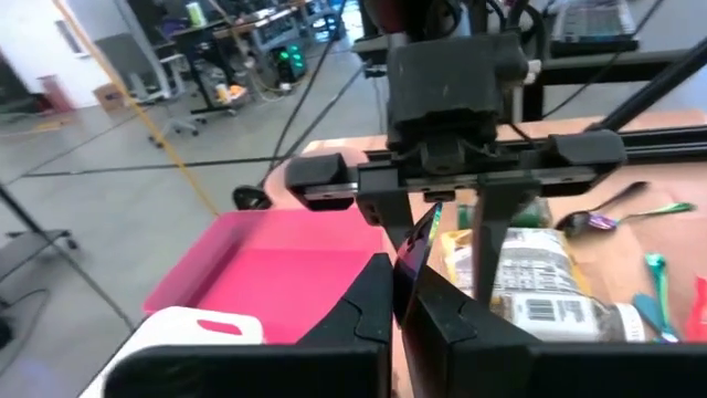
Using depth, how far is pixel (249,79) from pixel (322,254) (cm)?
425
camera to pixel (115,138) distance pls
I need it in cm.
439
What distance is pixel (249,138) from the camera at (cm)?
336
